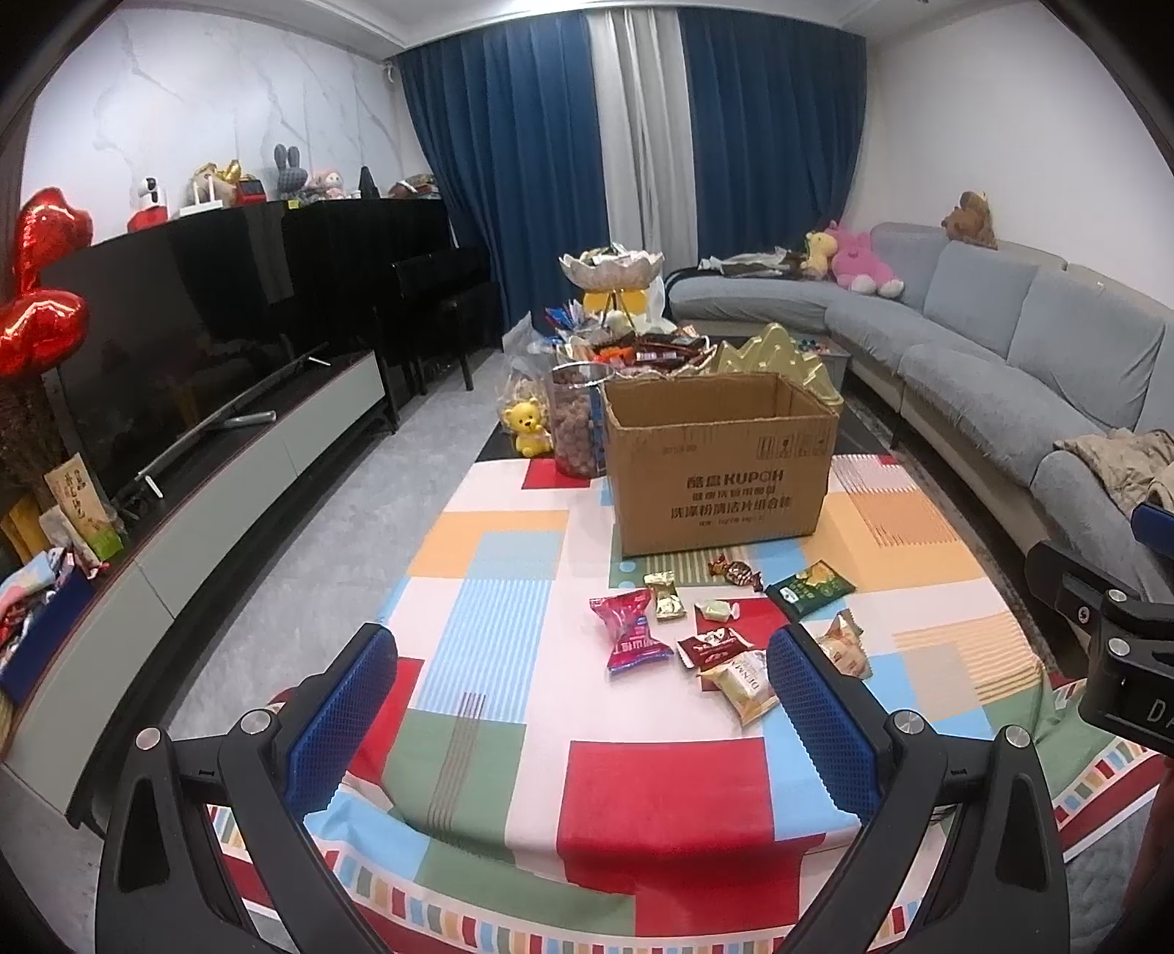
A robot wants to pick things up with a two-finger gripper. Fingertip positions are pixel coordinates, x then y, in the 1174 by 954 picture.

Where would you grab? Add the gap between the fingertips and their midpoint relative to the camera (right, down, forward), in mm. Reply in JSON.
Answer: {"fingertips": [[584, 644], [674, 630]], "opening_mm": 81, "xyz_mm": [42, 123, 388]}

